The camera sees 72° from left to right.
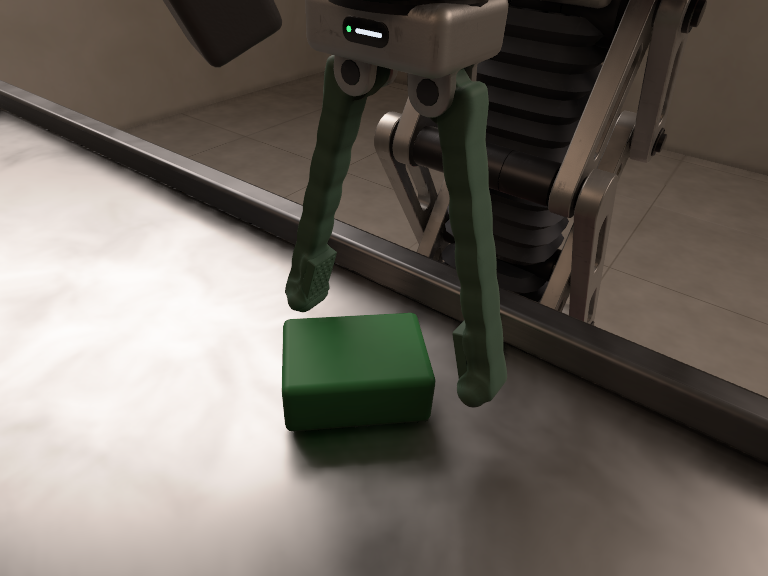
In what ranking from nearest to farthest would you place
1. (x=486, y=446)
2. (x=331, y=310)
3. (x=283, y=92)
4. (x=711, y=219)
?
(x=486, y=446) < (x=331, y=310) < (x=711, y=219) < (x=283, y=92)

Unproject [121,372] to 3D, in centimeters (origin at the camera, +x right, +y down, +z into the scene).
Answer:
(-14.6, 4.7, 29.6)

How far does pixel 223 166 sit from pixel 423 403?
7.475ft

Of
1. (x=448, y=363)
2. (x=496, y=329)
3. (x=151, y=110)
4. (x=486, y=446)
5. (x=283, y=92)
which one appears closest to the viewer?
(x=496, y=329)

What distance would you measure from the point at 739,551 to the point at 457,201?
0.636 ft

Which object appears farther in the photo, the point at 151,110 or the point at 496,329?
the point at 151,110

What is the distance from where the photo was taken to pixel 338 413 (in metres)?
0.262

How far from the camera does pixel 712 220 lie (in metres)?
2.143

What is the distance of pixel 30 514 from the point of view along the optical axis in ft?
0.747

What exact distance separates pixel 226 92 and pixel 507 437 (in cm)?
317.3

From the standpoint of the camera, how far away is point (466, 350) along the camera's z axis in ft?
0.786

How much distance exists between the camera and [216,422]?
0.271m

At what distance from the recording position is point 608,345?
0.966ft

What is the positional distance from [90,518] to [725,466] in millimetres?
297

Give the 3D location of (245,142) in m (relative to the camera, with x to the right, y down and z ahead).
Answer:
(-0.670, -0.703, 2.572)

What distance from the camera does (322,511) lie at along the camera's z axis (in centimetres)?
23.5

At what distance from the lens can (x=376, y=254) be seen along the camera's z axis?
360 millimetres

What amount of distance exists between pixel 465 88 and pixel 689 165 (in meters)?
2.866

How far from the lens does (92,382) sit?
28.9 centimetres

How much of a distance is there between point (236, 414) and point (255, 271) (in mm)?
129

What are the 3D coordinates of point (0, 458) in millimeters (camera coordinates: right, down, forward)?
(-179, 80, 249)

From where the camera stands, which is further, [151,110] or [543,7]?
[151,110]

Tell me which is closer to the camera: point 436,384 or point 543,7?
point 436,384
